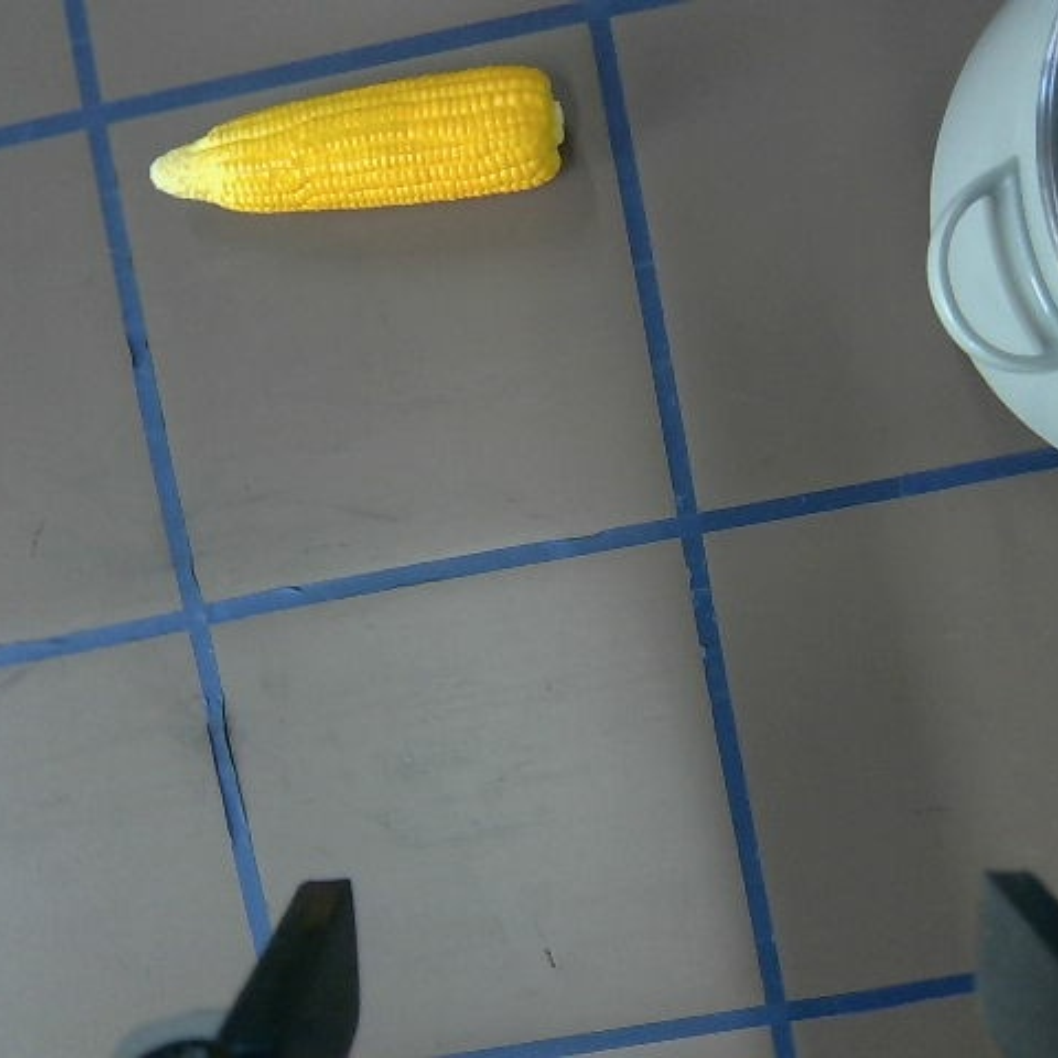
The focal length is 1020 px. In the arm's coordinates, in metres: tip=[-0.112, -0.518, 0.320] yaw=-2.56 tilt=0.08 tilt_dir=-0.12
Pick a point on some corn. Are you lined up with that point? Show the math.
Corn: at (437, 137)
Spot straight below the gripper: (649, 619)
Offset right in the image ≈ -0.086 m
Offset up in the image ≈ 0.208 m
Image right, in the arm's axes = (cos(yaw), sin(yaw)) = (cos(-2.56), sin(-2.56)) = (-0.836, -0.549)
Image up, in the arm's axes = (-sin(yaw), cos(yaw)) = (0.549, -0.836)
Move = offset right × image right + offset up × image up = -0.086 × (-0.836, -0.549) + 0.208 × (0.549, -0.836) = (0.186, -0.127) m
Goal = tip + move = (-0.112, -0.518) + (0.186, -0.127) = (0.074, -0.645) m
Length of the move = √(0.186² + (-0.127)²) = 0.225 m
Lined up (within 0.02 m)? 0.225 ≥ 0.02, so no
